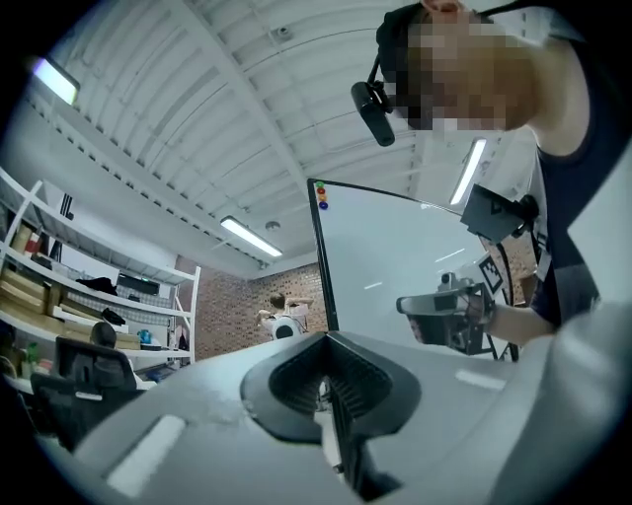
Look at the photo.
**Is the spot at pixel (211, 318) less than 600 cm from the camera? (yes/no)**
Yes

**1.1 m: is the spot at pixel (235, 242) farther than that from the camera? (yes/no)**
Yes

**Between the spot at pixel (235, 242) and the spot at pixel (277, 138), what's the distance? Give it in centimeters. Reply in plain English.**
The distance separating the spot at pixel (235, 242) and the spot at pixel (277, 138) is roughly 205.6 cm.

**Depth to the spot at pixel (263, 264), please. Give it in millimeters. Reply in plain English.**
Seen from the camera, the spot at pixel (263, 264) lies at a depth of 3449 mm.

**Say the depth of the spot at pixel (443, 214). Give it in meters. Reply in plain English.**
Seen from the camera, the spot at pixel (443, 214) lies at a depth of 0.663 m.

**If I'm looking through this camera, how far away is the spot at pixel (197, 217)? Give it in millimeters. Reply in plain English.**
From the viewpoint of this photo, the spot at pixel (197, 217) is 1731 mm away.

